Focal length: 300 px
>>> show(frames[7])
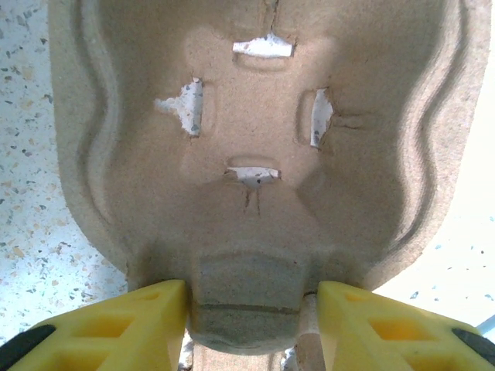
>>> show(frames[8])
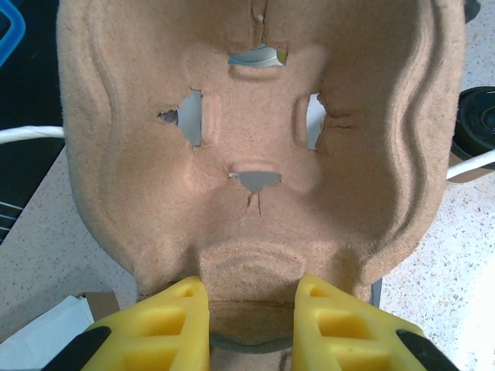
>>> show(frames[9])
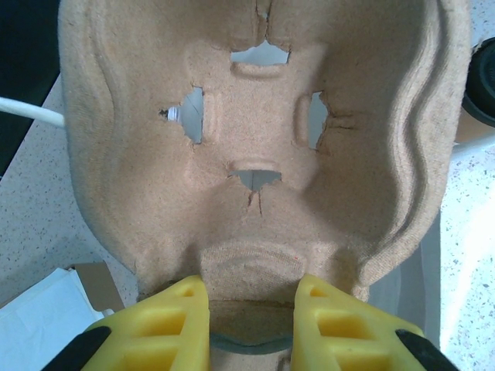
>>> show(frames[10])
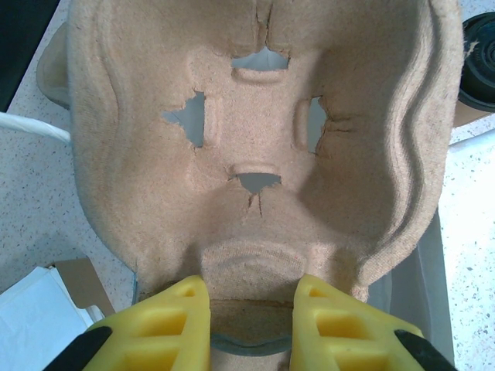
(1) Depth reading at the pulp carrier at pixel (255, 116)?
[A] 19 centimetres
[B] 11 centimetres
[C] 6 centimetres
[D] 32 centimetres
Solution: [B]
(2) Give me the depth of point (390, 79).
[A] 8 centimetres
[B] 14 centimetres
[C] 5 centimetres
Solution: [A]
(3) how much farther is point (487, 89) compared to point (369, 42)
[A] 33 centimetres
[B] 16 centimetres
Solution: [B]
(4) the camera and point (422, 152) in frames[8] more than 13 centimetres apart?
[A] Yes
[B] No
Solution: [B]
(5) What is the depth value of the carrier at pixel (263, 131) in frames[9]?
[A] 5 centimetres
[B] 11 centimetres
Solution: [B]
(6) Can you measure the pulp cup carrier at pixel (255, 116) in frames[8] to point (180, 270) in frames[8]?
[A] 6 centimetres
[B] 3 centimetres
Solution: [A]
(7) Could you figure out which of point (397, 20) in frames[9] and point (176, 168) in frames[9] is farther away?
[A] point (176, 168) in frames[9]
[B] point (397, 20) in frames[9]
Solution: [A]
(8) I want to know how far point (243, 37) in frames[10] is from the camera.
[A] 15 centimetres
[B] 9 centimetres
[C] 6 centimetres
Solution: [B]
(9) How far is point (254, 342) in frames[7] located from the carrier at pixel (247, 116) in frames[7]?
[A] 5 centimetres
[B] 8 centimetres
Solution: [B]
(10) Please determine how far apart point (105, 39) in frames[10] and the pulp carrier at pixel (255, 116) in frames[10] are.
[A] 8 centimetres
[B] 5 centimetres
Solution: [B]
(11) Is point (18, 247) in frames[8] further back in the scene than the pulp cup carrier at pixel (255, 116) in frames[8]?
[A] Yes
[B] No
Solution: [A]
